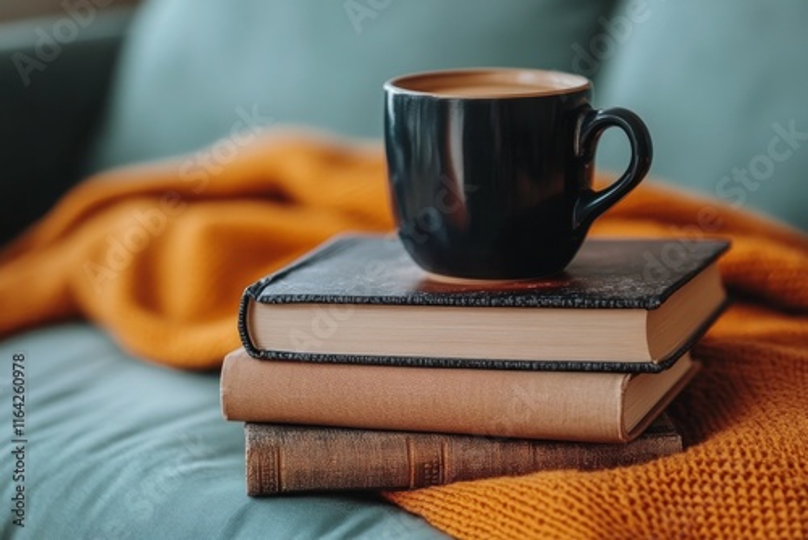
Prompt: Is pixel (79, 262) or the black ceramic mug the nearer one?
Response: The black ceramic mug.

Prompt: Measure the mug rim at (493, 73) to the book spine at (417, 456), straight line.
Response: Roughly 186 millimetres.

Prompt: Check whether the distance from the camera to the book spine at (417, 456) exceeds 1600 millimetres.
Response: No.

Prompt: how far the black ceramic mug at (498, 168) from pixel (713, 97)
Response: Roughly 277 millimetres.

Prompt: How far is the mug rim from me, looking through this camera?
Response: Roughly 820 millimetres.

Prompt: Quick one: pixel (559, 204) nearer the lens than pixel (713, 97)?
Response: Yes.

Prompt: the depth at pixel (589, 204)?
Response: Roughly 773 millimetres.

